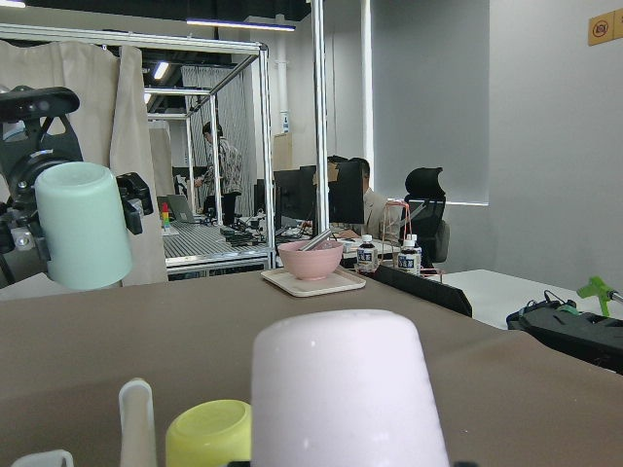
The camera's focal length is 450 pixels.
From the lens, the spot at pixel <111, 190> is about 0.403 m away.
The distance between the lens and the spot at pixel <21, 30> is 1.632 m.
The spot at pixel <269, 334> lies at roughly 0.141 m from the camera.
